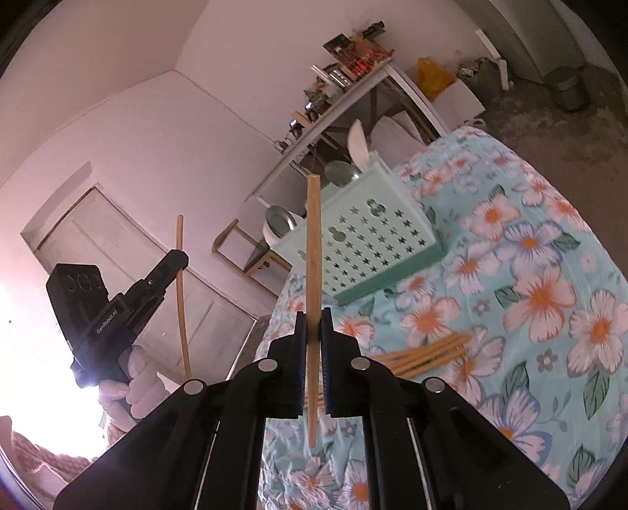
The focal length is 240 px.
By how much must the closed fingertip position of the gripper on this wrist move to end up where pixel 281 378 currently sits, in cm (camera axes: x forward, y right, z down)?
(-5.0, -1.2, 0.7)

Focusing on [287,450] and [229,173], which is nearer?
[287,450]

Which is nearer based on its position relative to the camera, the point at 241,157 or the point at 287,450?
the point at 287,450

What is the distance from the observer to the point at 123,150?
1.56m

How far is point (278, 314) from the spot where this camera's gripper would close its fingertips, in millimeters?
404

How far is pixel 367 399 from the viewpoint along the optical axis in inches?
2.69

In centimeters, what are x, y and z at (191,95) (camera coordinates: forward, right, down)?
(213.7, -142.9, -196.9)

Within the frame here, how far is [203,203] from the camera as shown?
1945mm

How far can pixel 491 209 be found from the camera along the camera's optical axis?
223 millimetres

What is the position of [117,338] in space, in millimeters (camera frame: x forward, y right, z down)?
(166, -185, 76)

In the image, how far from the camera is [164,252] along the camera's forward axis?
5.698 feet

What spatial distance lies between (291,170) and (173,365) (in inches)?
87.86

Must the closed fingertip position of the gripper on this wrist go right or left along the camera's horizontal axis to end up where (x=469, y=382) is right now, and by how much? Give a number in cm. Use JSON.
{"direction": "right", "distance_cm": 12.8}

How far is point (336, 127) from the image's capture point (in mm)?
1894

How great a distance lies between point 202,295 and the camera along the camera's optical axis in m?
1.86

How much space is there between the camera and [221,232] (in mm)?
1953

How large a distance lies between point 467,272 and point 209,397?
248mm

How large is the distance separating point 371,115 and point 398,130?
1.581 feet

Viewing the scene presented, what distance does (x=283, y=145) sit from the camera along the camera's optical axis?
5.939ft

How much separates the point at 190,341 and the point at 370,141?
199.6 centimetres

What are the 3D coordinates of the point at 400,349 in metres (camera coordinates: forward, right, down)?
(0.228, 0.093, 0.095)

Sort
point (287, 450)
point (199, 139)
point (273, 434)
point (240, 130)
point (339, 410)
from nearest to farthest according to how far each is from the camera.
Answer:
point (339, 410) → point (287, 450) → point (273, 434) → point (199, 139) → point (240, 130)

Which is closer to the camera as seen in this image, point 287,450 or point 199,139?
point 287,450

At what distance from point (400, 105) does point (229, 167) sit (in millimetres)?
1676

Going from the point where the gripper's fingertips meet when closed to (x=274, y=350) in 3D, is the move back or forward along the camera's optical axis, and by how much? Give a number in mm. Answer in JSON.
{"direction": "back", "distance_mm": 35}

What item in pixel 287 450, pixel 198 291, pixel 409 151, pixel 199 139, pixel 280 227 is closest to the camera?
pixel 287 450

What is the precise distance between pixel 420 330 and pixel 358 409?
18.5cm
